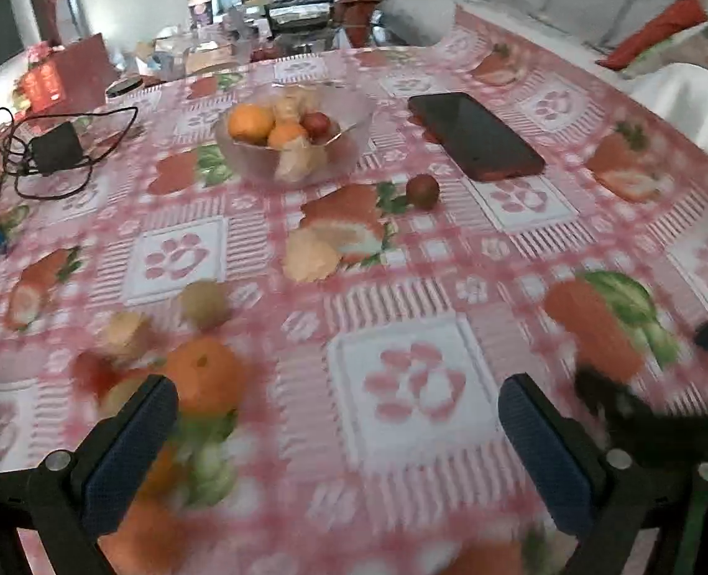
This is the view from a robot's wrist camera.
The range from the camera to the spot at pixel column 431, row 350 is 7.2 inches.
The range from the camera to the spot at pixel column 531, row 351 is 7.0 inches.
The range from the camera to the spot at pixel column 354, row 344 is 7.4 inches.
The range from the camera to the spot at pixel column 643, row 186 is 9.7 inches.
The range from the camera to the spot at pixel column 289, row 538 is 5.0 inches.
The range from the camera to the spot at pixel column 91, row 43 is 70.1 inches.
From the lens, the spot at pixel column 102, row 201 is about 11.4 inches away.
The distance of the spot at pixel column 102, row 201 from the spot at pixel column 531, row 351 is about 14.0 inches.
